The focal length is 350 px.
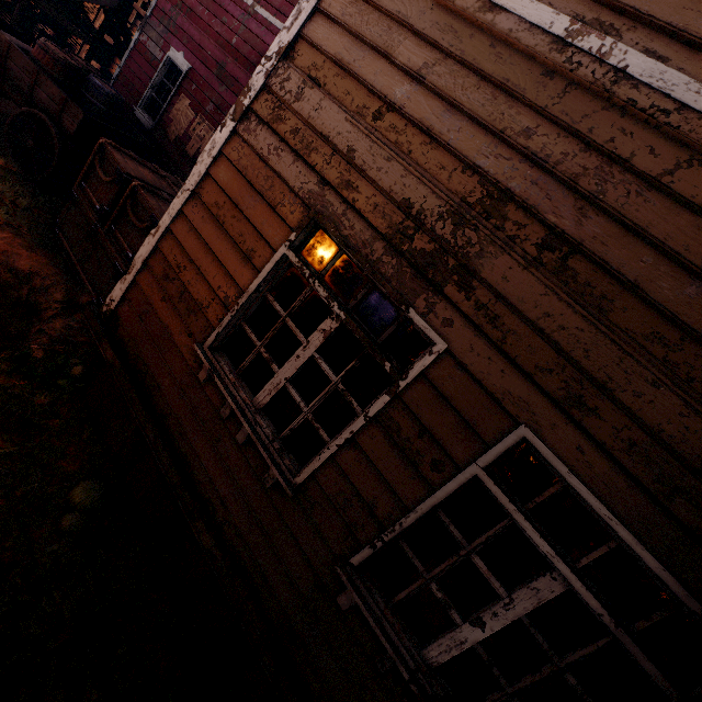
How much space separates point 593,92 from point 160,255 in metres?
3.48

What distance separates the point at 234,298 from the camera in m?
2.91

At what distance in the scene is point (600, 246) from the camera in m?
1.82

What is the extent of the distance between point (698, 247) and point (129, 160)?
6704 millimetres

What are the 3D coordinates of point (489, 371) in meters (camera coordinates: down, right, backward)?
(0.12, 0.80, -2.03)

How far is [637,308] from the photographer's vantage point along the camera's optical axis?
1.75m

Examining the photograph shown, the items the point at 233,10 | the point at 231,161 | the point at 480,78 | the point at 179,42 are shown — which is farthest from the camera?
the point at 179,42

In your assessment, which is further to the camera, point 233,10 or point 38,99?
point 233,10

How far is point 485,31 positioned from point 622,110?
0.97m

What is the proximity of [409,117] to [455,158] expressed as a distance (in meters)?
0.45

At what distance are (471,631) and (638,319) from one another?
1948 millimetres

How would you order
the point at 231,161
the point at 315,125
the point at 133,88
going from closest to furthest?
the point at 315,125 < the point at 231,161 < the point at 133,88

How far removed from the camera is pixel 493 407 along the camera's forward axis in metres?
2.02

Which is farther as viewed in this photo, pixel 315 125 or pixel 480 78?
pixel 315 125

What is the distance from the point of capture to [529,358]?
1939 millimetres

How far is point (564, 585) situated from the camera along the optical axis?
6.07 ft

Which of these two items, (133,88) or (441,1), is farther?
(133,88)

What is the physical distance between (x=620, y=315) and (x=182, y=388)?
3.19 m

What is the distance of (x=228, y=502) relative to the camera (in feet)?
9.23

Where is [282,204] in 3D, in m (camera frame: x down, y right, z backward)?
(-1.14, -0.53, -2.73)

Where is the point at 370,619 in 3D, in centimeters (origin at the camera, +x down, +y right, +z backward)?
(165, 12, -216)

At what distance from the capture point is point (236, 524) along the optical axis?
9.07 feet

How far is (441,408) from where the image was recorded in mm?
2139
